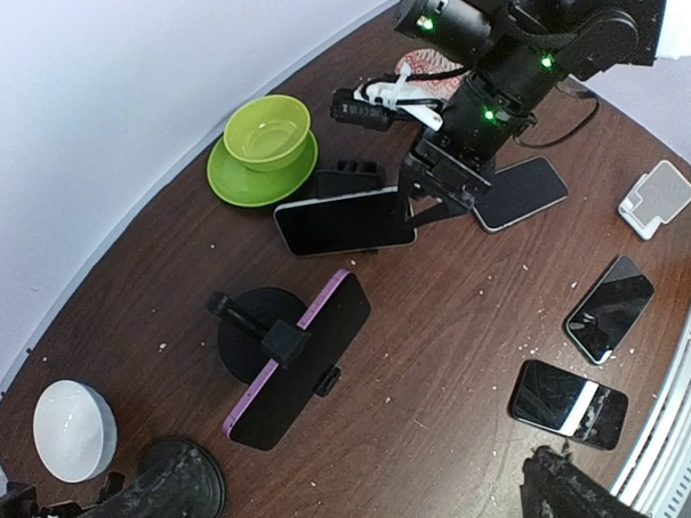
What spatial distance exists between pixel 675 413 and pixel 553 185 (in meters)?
0.351

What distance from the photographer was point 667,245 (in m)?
0.422

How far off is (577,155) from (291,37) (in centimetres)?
48.3

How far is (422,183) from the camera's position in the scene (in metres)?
0.288

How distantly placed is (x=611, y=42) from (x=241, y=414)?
0.316m

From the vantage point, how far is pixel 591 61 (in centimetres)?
17.4

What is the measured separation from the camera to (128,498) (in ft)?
0.203

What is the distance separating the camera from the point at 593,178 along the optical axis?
0.469m

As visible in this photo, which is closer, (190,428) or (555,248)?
(190,428)

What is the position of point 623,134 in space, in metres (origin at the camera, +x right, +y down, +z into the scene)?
(0.454, -0.213, 0.498)

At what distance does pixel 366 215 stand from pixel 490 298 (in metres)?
0.171

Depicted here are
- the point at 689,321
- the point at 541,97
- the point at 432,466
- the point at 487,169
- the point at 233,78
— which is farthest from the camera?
the point at 233,78

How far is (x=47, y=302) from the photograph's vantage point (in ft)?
1.488

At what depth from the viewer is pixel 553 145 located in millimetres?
492

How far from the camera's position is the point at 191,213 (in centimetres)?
48.8

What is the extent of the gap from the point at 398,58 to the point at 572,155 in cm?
31.9

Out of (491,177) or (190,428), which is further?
(190,428)

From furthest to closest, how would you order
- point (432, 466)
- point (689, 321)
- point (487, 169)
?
point (689, 321) > point (432, 466) > point (487, 169)

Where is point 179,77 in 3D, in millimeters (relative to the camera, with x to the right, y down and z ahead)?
(-224, -246, 448)

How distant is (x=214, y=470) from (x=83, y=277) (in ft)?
1.082

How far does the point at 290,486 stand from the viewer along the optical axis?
0.354m

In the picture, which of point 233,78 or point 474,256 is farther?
point 233,78

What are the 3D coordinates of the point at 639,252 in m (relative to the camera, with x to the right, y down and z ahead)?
(0.402, -0.013, 0.422)
